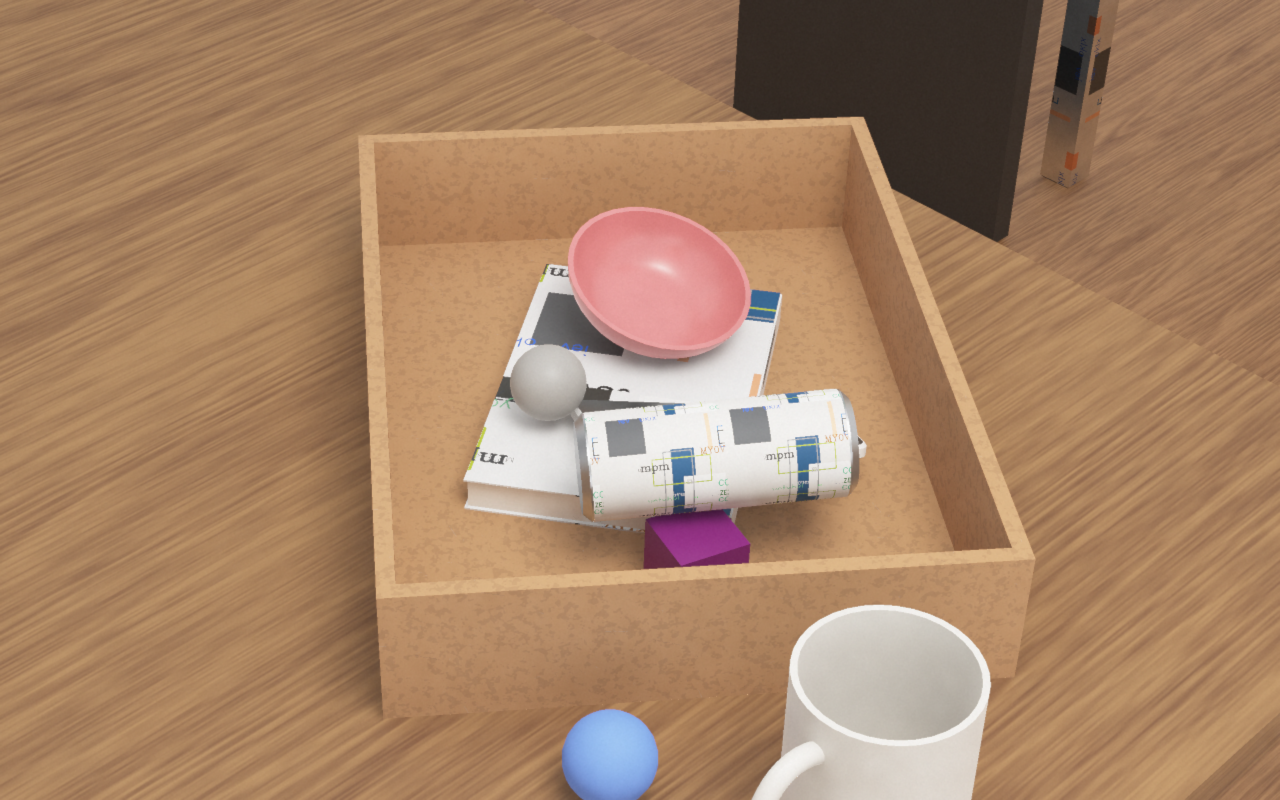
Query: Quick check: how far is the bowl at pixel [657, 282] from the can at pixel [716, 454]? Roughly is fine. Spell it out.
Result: Two hundred nineteen millimetres
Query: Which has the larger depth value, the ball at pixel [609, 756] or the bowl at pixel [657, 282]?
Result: The bowl
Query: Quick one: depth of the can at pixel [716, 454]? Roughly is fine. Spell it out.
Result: One thousand sixty-six millimetres
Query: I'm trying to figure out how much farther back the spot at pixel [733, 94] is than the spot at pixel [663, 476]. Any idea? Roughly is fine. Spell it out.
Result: One thousand seven hundred eighty-four millimetres
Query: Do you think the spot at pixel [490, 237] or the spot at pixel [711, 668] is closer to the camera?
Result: The spot at pixel [711, 668]
